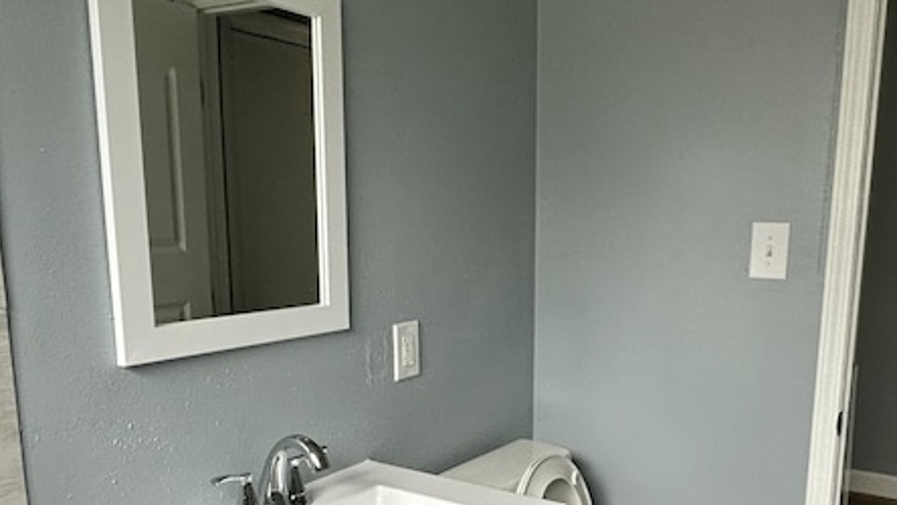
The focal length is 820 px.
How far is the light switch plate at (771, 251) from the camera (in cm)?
194.0
